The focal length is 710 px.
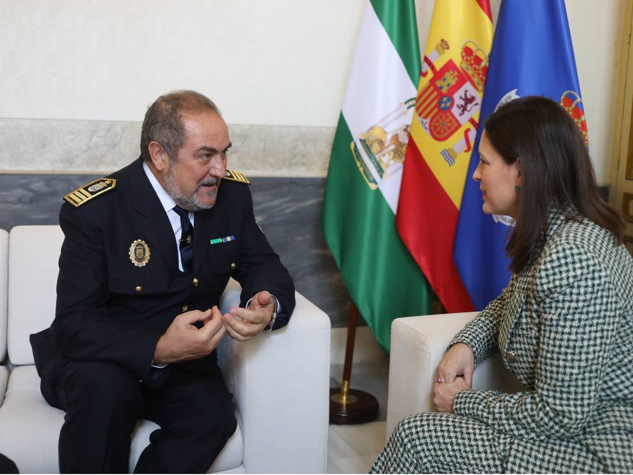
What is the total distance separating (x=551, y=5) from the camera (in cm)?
271

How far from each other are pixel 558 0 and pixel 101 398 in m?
2.15

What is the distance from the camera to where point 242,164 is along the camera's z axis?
3.13 metres

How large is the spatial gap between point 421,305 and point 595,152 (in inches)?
50.6

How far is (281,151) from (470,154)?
849 millimetres

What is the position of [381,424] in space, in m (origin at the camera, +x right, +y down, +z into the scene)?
(0.26, 0.76, 2.88)

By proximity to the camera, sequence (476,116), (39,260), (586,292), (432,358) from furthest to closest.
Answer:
(476,116), (39,260), (432,358), (586,292)

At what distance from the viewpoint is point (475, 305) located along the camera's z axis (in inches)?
111

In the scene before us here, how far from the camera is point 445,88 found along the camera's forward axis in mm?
2801

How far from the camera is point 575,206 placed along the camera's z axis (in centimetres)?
161

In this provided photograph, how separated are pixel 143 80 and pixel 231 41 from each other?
16.1 inches

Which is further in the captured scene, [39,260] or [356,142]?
[356,142]

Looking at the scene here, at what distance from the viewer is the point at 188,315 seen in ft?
6.03

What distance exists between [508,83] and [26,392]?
1.98 meters

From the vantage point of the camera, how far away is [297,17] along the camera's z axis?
3.12 meters

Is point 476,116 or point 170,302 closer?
point 170,302

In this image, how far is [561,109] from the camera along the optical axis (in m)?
1.63

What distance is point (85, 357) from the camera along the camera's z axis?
6.16 ft

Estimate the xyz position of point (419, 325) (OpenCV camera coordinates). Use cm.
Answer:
(29, 25, 199)

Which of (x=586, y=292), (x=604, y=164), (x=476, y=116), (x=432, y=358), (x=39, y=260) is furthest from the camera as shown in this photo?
(x=604, y=164)

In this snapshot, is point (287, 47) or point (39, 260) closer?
point (39, 260)

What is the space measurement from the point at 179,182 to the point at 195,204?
0.26 ft

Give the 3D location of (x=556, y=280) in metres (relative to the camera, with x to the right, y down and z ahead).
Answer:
(0.50, 0.09, 1.47)
